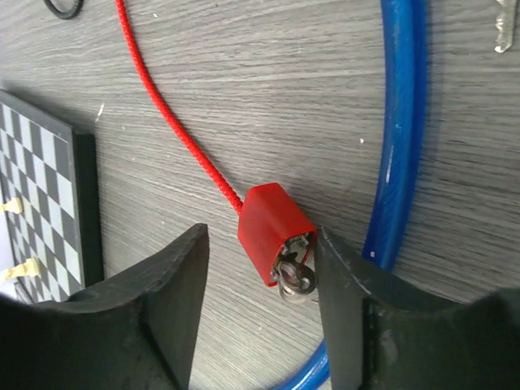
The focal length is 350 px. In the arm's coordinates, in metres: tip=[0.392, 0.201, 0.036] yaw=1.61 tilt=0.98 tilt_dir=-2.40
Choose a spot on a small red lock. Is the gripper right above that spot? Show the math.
Small red lock: pixel (272, 228)
Going straight down, the gripper lands at: (260, 235)
Error right in the picture ≈ 0.011 m
Error up in the picture ≈ 0.007 m
Picture right, in the arm's axes = (cos(yaw), sin(yaw)) = (cos(1.61), sin(1.61)) = (-0.039, 0.999)
Picture up, in the arm's axes = (-sin(yaw), cos(yaw)) = (-0.999, -0.039)
Move = error right × picture right + error up × picture up = 0.011 × (-0.039, 0.999) + 0.007 × (-0.999, -0.039) = (-0.007, 0.011) m
New position = tip + move = (0.392, 0.201) + (-0.007, 0.011) = (0.385, 0.212) m
Length of the move = √((-0.007)² + 0.011²) = 0.013 m
Lined up (within 0.02 m)? 0.013 < 0.02, so yes
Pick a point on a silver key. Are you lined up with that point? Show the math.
Silver key: pixel (297, 279)
Going straight down, the gripper lands at: (260, 235)
Error right in the picture ≈ 0.021 m
Error up in the picture ≈ -0.013 m
Picture right, in the arm's axes = (cos(yaw), sin(yaw)) = (cos(1.61), sin(1.61)) = (-0.039, 0.999)
Picture up, in the arm's axes = (-sin(yaw), cos(yaw)) = (-0.999, -0.039)
Move = error right × picture right + error up × picture up = 0.021 × (-0.039, 0.999) + (-0.013) × (-0.999, -0.039) = (0.012, 0.021) m
New position = tip + move = (0.392, 0.201) + (0.012, 0.021) = (0.404, 0.222) m
Length of the move = √(0.012² + 0.021²) = 0.024 m
Lined up (within 0.02 m)? 0.024 ≥ 0.02, so no
